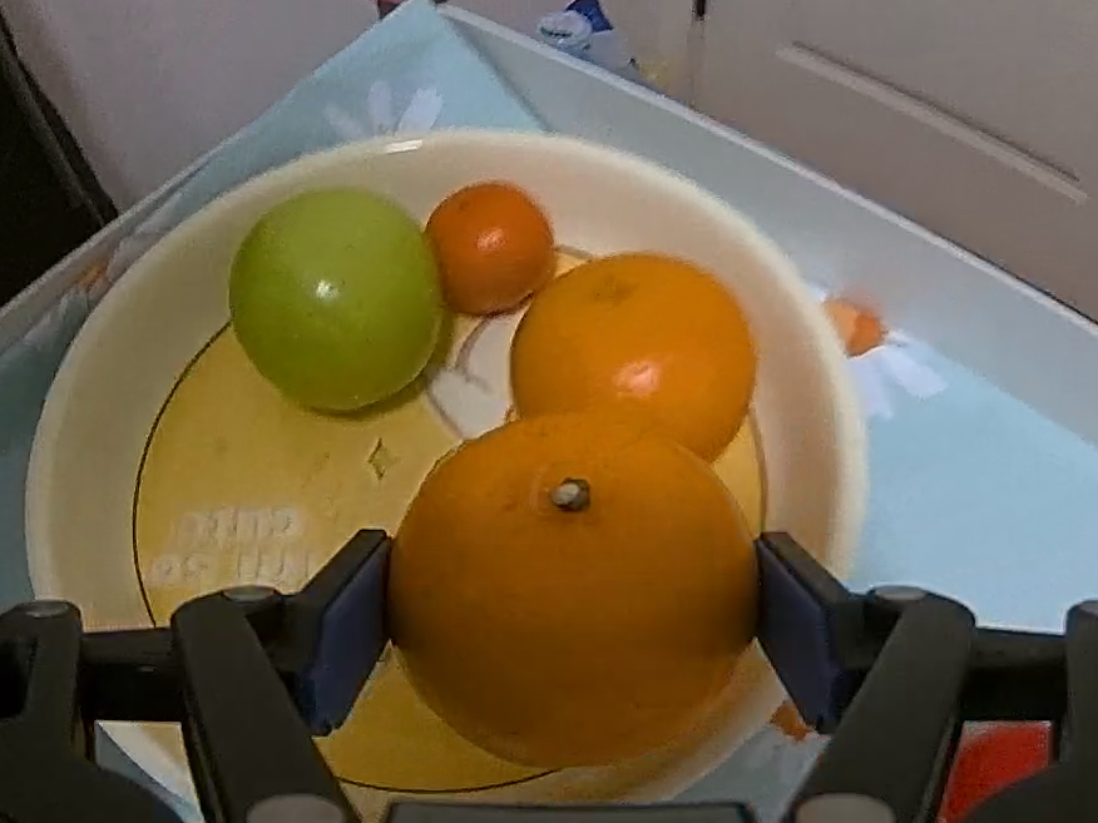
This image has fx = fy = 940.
If someone pokes the left side of the orange @ (634,355) from the camera's perspective, does it slide closer or farther with respect to the green apple @ (337,298)? Return JSON.

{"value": "farther"}

An arrow in the image starts at the orange @ (634,355) and ends at the green apple @ (337,298). Ignoring vertical movement, which way does it point, right or left? Return JSON.

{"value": "left"}

